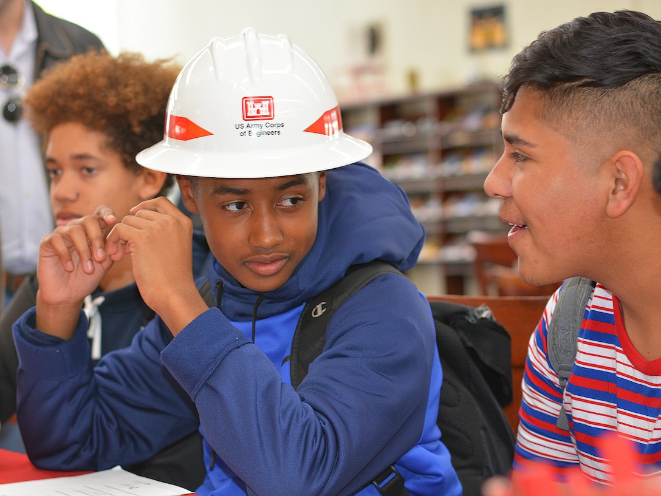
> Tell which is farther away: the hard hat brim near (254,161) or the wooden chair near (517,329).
The wooden chair, it's more distant.
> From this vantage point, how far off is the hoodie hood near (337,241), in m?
I'd say 1.32 m.
